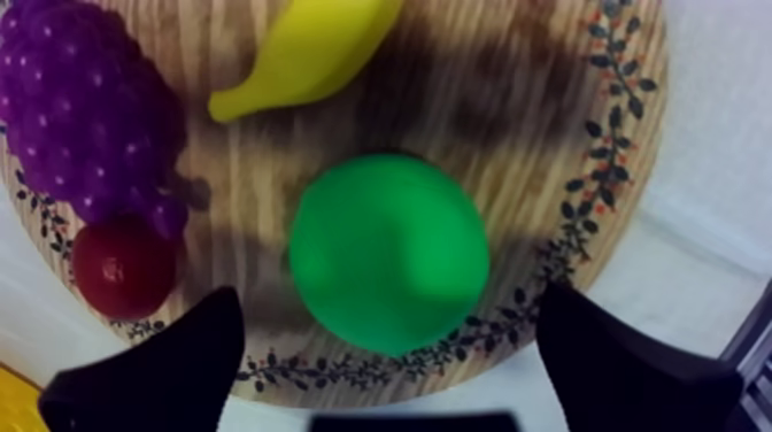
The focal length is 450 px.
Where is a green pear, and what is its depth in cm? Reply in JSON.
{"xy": [388, 253], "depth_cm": 13.6}
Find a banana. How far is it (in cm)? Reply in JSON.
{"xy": [307, 53], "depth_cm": 14.2}
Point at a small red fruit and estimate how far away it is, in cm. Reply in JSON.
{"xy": [124, 267], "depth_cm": 15.7}
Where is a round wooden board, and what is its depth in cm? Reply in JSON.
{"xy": [524, 108], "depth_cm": 16.9}
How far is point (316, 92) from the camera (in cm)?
15.3
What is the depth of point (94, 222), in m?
0.148
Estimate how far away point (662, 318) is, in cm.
20.7
